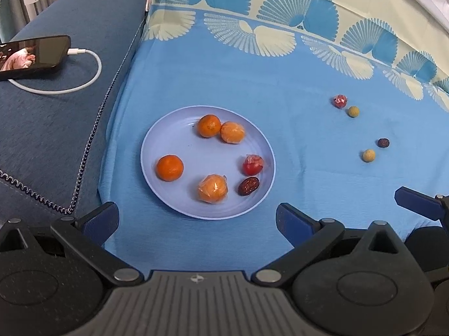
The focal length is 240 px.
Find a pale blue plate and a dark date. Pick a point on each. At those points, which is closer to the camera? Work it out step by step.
Pale blue plate: at (172, 135), depth ≈ 38.3 cm
Dark date: at (250, 184), depth ≈ 33.2 cm
Compare the depths: 33.2 < 38.3
Answer: dark date
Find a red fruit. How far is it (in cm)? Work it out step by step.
Location: (254, 164)
Edges: (249, 175), (256, 155)
Span in pixels = √((256 - 249)² + (175 - 155)²) = 21 px
Actual span ≈ 3.2 cm
Depth = focal length × actual span / span in pixels = 240 × 3.2 / 21 = 36.6 cm
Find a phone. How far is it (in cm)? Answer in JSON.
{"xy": [33, 57], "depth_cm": 22.7}
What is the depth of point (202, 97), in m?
0.455
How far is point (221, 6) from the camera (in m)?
0.597
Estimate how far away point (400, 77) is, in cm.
63.0
